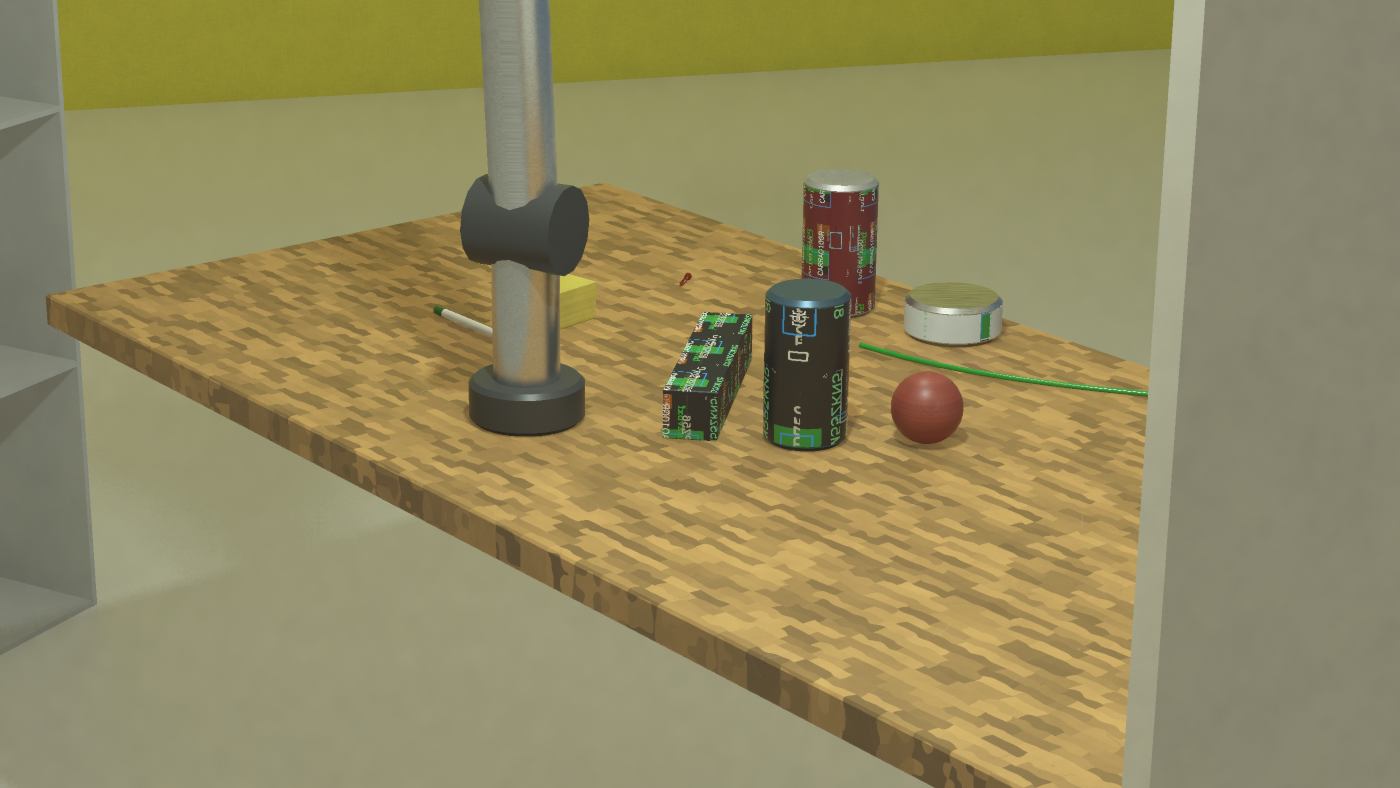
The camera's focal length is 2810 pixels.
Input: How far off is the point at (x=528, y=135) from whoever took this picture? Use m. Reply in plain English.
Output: Depth: 2.13 metres.
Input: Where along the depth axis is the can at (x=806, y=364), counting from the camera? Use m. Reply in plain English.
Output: I'd say 2.15 metres.
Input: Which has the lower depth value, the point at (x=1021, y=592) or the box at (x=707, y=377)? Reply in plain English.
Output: Going with the point at (x=1021, y=592).
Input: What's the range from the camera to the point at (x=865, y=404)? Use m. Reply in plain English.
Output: It's roughly 2.28 metres from the lens.
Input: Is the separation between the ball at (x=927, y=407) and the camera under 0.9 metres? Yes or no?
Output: no
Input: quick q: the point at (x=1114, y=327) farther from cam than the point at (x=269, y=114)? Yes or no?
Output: no
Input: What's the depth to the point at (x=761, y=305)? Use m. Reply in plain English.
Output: Roughly 2.53 metres.
